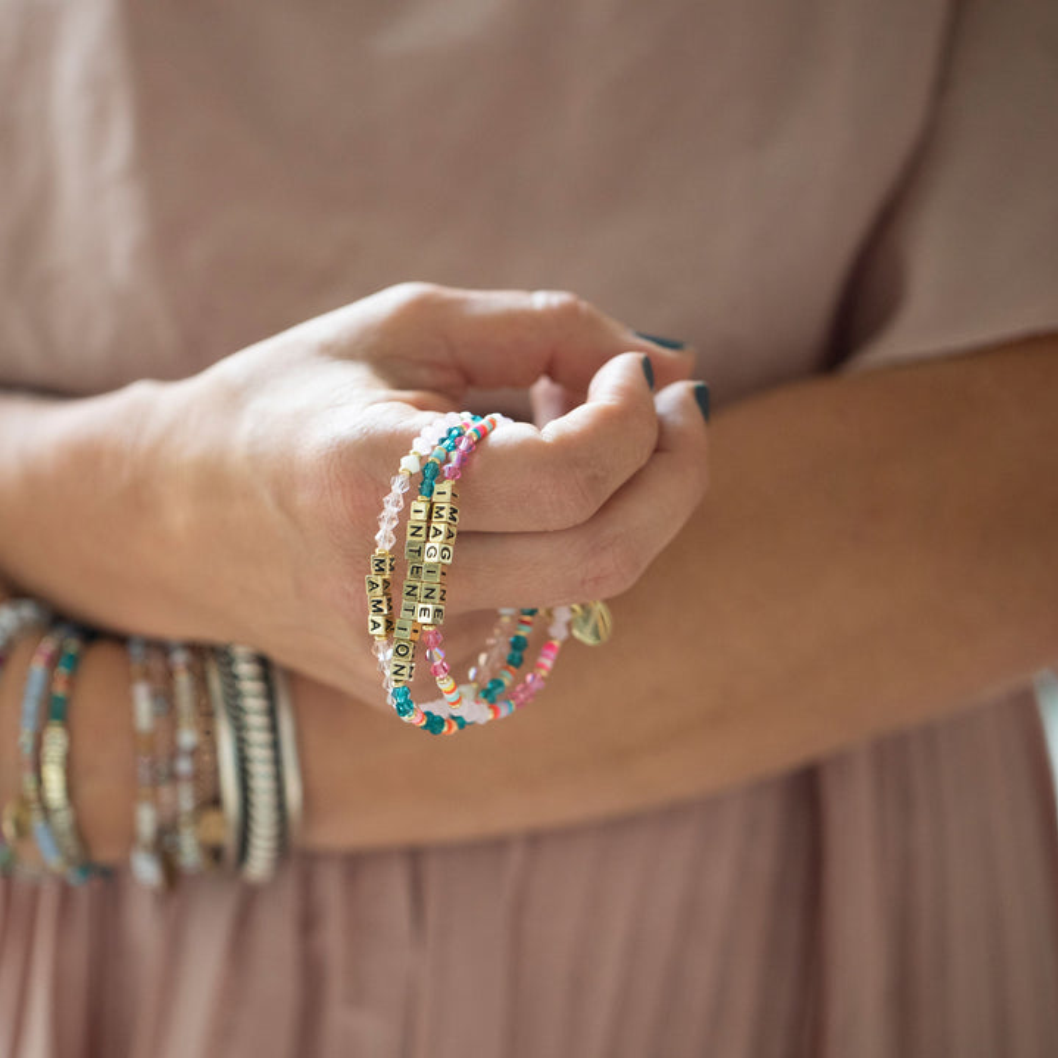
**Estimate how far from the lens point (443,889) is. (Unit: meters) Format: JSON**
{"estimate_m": 0.543}

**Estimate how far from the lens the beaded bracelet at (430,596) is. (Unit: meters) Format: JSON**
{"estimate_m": 0.396}

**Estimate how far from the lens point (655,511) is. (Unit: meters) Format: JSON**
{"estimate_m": 0.408}

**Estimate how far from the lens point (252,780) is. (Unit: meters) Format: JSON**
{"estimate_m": 0.513}

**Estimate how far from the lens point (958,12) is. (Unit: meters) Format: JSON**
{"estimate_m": 0.492}

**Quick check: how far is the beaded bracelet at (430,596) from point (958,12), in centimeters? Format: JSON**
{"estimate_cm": 26.2}

